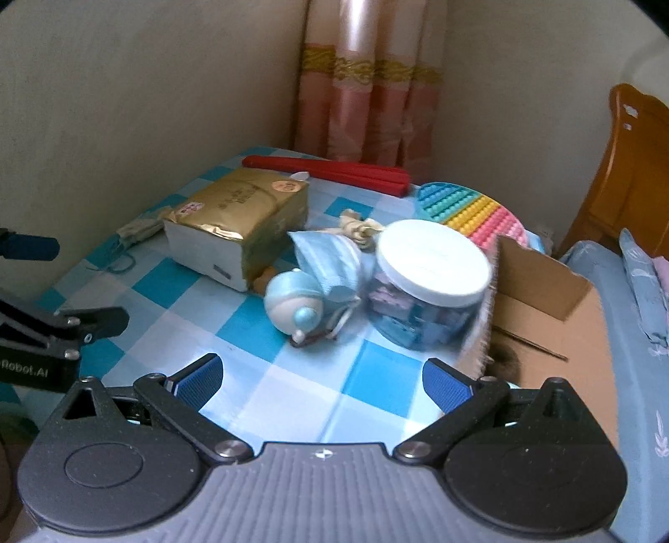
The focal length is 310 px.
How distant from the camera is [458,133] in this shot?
0.923 metres

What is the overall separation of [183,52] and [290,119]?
14.30 inches

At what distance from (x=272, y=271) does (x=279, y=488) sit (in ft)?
0.798

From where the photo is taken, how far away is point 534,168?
2.835ft

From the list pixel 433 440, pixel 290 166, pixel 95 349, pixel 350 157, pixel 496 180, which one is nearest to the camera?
pixel 433 440

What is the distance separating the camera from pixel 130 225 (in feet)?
0.964

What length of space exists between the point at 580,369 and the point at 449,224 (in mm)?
253

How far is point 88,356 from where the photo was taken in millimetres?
198

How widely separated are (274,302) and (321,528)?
19.0 centimetres

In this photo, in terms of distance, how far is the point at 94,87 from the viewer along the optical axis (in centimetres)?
20.4

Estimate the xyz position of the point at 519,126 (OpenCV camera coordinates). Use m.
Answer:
(0.660, -0.542, 0.804)

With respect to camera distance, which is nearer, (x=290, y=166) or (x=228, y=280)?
(x=228, y=280)

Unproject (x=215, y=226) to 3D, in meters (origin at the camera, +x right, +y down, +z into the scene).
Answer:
(-0.092, -0.050, 0.244)

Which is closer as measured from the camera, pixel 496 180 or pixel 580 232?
pixel 580 232

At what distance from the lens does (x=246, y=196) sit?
0.918 ft

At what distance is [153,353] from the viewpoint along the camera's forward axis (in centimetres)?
21.4

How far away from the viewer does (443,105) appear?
0.885m

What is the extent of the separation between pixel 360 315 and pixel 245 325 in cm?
9.9

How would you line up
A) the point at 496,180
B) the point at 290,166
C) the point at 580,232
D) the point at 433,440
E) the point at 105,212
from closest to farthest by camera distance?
the point at 433,440
the point at 105,212
the point at 290,166
the point at 580,232
the point at 496,180

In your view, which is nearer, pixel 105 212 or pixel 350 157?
pixel 105 212

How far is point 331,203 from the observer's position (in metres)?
0.411

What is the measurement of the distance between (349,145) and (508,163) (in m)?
0.715

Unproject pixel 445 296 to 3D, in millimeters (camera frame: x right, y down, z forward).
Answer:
(83, 7, 205)
